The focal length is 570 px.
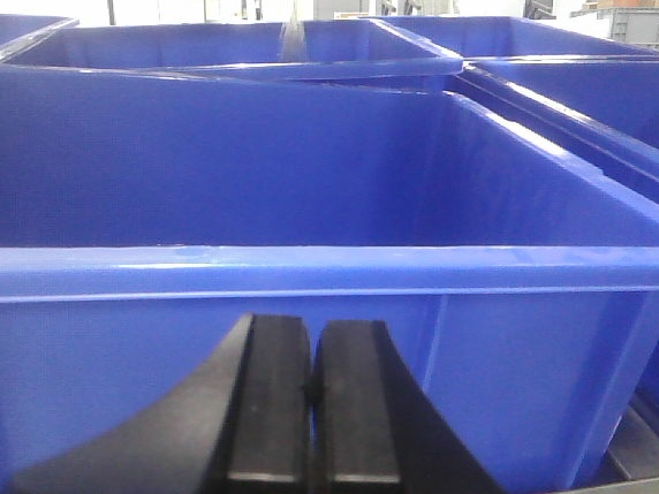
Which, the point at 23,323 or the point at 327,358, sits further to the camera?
the point at 23,323

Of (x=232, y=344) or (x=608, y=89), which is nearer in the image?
(x=232, y=344)

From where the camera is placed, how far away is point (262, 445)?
0.261 feet

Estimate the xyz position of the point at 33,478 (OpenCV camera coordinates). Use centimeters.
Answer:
(-3.0, 2.4, 5.8)

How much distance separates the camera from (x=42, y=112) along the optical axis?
474 millimetres

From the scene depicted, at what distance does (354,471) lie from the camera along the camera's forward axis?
7.2 centimetres

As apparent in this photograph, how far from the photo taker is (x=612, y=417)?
32.7cm

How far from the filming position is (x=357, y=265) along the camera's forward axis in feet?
0.764

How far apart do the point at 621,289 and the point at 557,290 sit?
29 mm

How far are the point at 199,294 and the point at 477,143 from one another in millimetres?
333

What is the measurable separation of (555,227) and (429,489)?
1.099ft

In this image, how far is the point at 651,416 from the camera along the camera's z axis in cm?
41.1

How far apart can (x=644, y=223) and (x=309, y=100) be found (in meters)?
0.318

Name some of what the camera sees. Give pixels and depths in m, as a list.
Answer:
- blue bin (290, 281): 0.228 m

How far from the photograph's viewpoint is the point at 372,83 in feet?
1.923

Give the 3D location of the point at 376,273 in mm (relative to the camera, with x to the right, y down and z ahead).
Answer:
(19, 11, 236)

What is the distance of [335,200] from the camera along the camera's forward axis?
57.3cm
